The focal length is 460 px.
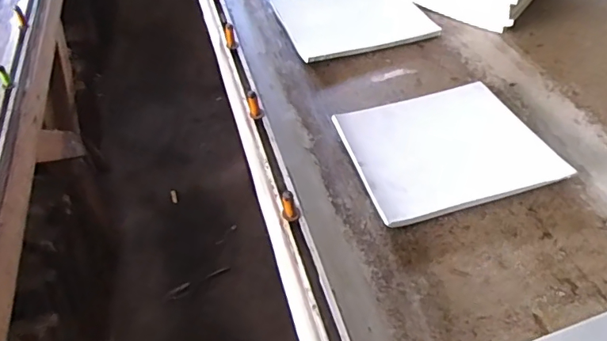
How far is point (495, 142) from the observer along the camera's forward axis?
66.1 centimetres

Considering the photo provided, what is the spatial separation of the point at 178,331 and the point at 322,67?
37.99 inches

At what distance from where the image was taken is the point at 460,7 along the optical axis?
884mm

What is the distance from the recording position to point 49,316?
92.9 cm

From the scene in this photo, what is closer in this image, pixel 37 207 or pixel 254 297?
pixel 37 207

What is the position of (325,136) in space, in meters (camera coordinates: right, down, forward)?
(0.033, -0.053, 0.703)

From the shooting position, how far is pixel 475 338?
0.502 meters

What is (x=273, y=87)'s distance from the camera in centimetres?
77.9

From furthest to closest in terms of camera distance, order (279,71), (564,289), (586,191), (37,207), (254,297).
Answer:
(254,297) > (37,207) > (279,71) > (586,191) > (564,289)

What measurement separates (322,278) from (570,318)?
271 millimetres

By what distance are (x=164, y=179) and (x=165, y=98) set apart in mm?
393

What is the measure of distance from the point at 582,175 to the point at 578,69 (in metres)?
0.253

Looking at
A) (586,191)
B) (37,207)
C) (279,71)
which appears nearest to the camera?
(586,191)

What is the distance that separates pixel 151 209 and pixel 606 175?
4.561 feet

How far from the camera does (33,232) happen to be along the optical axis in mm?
1045

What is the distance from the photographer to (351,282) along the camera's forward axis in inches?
21.73

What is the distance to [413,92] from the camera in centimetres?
75.5

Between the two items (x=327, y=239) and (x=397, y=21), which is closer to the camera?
(x=327, y=239)

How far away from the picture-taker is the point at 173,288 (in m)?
1.478

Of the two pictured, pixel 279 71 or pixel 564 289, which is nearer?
pixel 564 289

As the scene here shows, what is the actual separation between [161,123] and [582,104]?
4.981ft

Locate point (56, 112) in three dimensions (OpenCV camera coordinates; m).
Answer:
(-0.577, -0.136, 1.067)

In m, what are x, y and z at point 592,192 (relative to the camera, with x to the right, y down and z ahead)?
(0.385, 0.029, 0.617)
